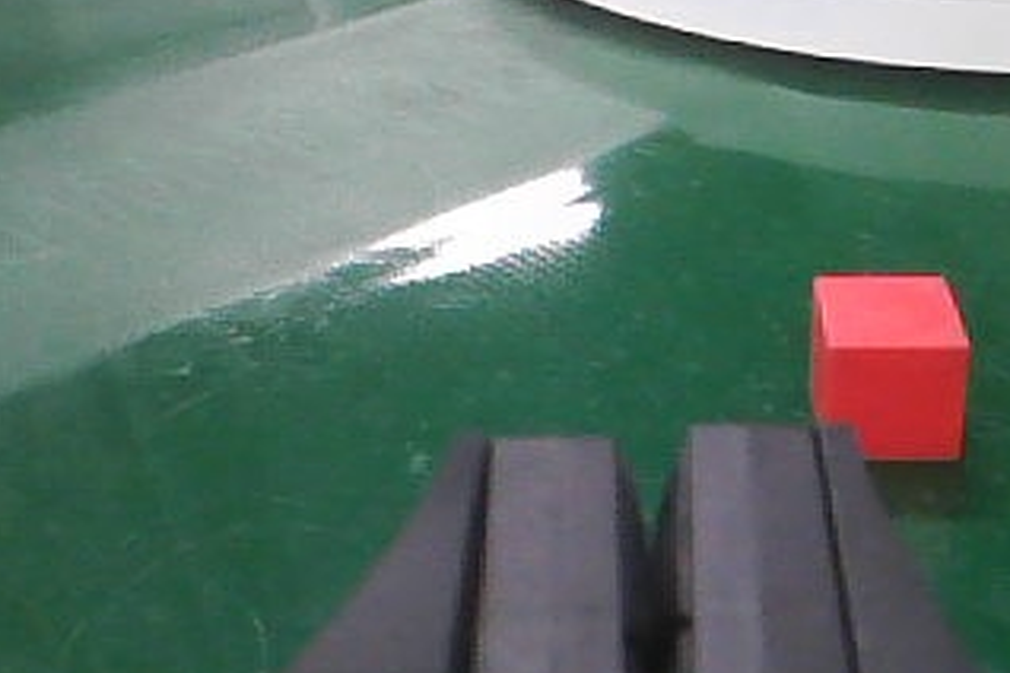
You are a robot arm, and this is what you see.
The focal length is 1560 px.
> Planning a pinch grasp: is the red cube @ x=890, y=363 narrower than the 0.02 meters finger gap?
nope
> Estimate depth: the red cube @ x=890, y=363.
0.387 meters
